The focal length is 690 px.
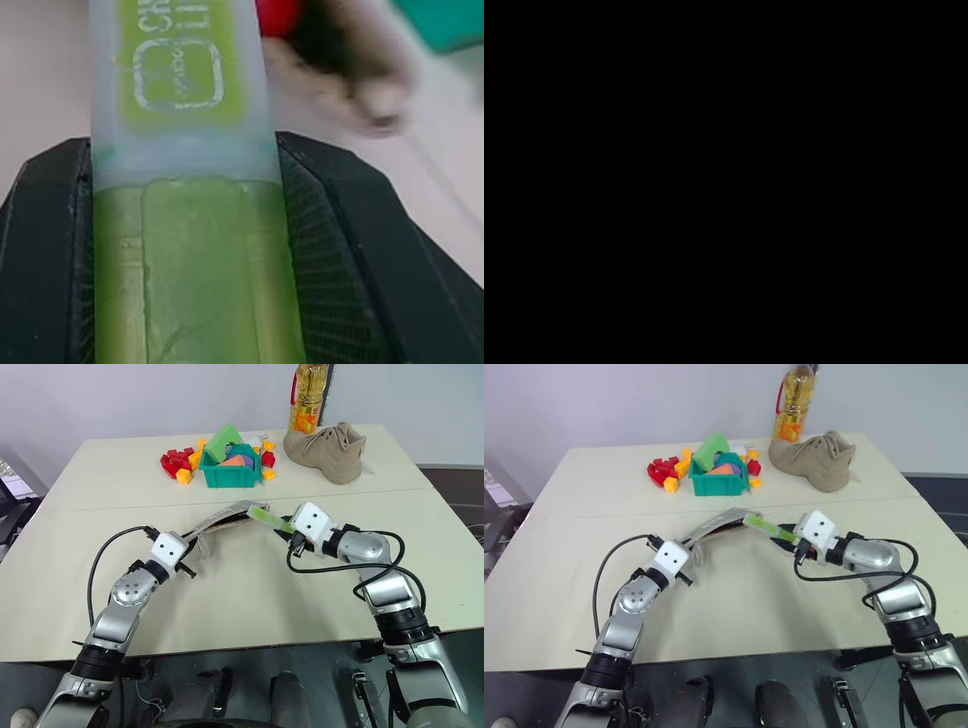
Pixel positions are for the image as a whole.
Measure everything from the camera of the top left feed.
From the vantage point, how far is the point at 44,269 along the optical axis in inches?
2.56

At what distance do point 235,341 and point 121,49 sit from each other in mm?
42

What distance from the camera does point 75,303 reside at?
0.063 m

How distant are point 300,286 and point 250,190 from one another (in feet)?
0.043

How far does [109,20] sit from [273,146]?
0.030 metres

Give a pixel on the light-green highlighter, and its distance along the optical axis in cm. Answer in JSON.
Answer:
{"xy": [175, 55], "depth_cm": 9.4}

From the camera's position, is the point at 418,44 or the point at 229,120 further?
the point at 418,44

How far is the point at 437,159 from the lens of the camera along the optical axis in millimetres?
296

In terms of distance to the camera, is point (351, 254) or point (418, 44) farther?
point (418, 44)

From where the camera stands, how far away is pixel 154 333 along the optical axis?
3.06 inches

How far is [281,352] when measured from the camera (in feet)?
0.262

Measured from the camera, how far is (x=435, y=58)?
0.348 metres

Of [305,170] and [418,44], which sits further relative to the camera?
[418,44]

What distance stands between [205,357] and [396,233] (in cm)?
2.4

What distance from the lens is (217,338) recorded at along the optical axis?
0.258 ft

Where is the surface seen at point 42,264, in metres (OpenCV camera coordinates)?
(-0.019, 0.008, 0.066)

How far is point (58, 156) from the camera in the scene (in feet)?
0.288

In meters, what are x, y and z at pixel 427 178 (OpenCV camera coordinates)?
(0.070, -0.002, 0.285)
